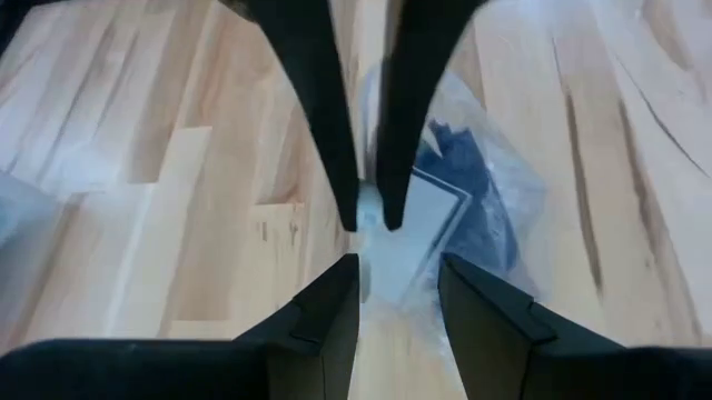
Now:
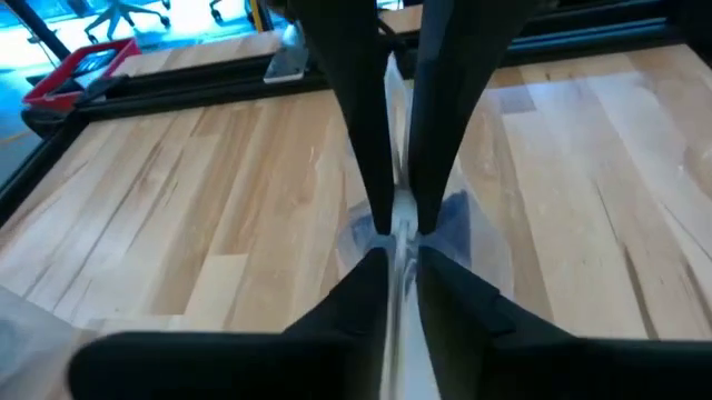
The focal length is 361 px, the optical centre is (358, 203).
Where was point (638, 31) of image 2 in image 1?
out of view
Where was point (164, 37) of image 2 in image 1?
out of view
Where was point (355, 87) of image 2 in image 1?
moved
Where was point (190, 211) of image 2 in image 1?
[153, 90]
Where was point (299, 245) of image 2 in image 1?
[261, 112]
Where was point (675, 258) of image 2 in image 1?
[610, 99]
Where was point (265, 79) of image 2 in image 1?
out of view
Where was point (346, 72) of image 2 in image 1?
moved
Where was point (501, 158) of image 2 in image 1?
hidden
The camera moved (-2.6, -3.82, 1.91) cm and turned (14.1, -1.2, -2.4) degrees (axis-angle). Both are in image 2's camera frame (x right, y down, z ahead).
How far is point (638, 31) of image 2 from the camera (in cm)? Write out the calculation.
Match in image 1: out of view, so can't triangulate
Depth ≈ 35.6 cm
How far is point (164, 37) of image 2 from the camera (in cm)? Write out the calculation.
Match in image 1: out of view, so can't triangulate
Depth ≈ 264.1 cm
